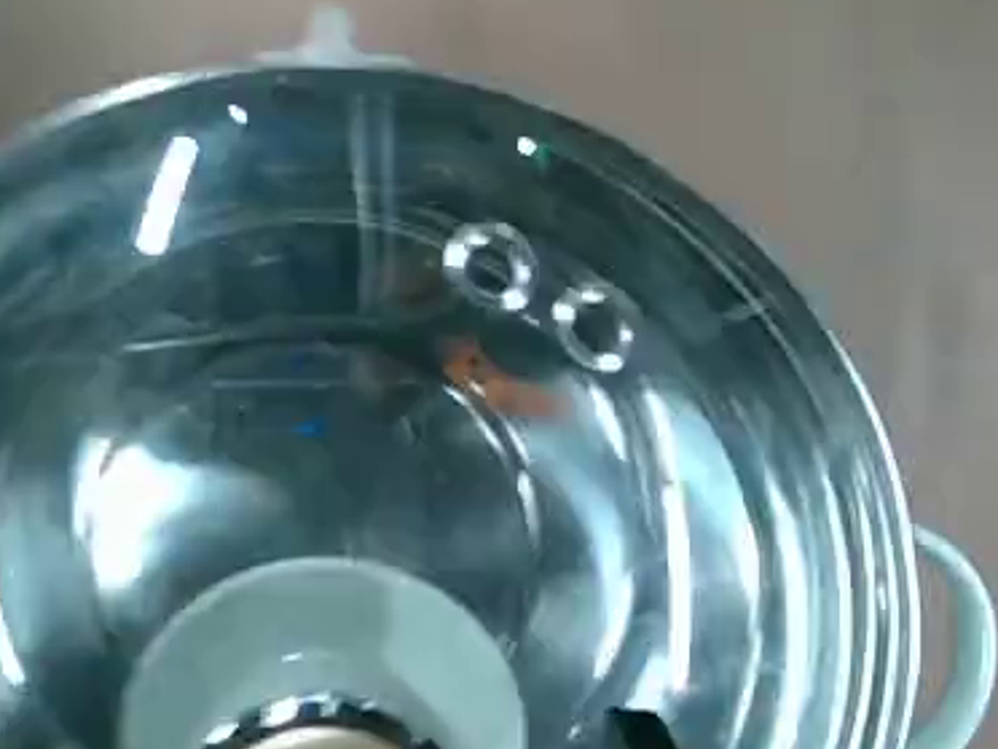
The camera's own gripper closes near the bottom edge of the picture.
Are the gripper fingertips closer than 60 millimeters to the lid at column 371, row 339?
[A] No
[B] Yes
[A] No

